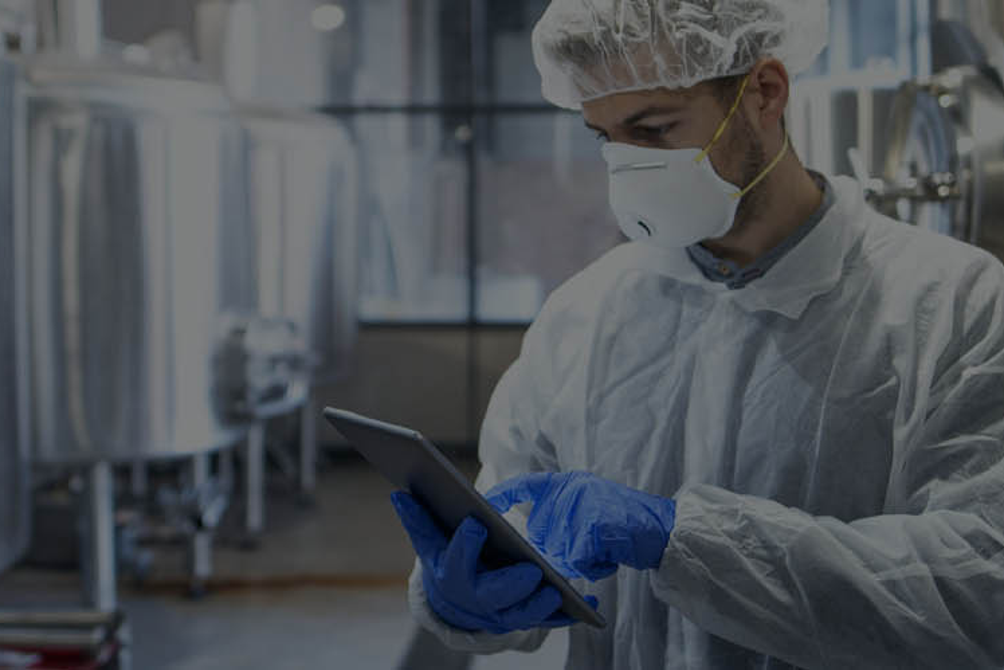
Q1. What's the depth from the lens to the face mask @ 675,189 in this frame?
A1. roughly 2.25 metres

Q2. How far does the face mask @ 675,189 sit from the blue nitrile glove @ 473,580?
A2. roughly 0.50 metres

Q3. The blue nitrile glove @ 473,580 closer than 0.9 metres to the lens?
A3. no

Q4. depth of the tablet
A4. roughly 2.03 metres

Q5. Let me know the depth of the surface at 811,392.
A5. roughly 2.20 metres

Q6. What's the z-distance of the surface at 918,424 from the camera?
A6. roughly 2.10 metres

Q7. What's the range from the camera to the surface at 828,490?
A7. roughly 2.19 metres

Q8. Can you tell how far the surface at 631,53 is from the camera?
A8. roughly 2.22 metres

